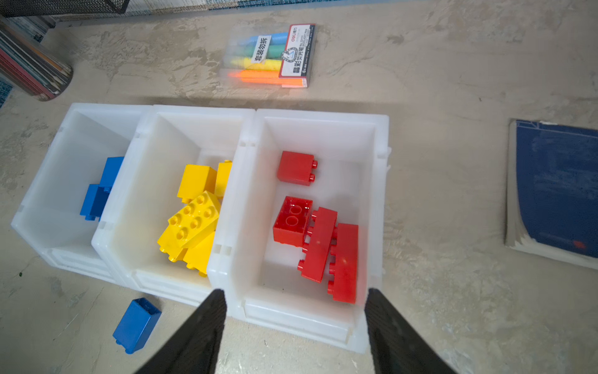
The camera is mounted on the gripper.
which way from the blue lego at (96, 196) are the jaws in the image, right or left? right
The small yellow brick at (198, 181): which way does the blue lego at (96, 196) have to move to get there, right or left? right
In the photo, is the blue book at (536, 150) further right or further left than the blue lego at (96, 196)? right
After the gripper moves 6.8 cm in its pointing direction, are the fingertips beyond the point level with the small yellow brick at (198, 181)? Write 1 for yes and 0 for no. 0
